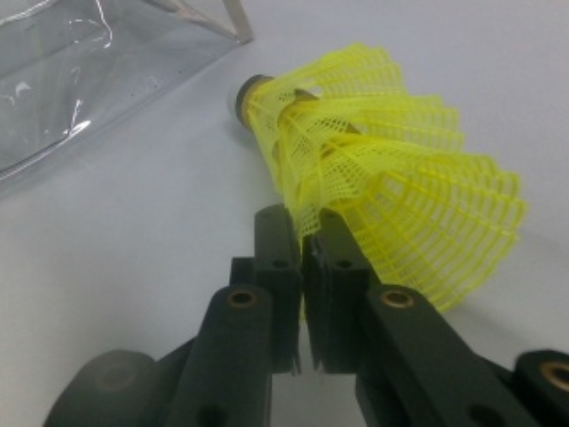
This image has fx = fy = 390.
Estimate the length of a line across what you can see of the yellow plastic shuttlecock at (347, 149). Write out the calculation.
True size ≈ 12.2 cm
Edges: (260, 77), (493, 270)
Size in pixels = √((493 - 260)² + (270 - 77)²) = 303 px
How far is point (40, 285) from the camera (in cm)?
15.4
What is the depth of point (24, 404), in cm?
12.5
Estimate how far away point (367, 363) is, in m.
0.07
